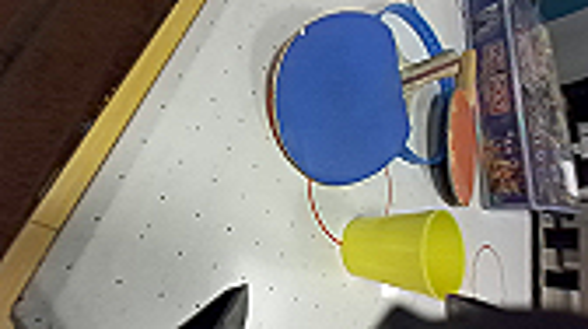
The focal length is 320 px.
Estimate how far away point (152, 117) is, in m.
0.204
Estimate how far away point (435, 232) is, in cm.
28.9
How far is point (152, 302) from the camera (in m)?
0.189
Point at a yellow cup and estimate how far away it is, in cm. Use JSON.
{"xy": [404, 253], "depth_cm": 24.5}
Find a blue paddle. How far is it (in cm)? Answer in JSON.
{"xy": [341, 96], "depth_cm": 29.0}
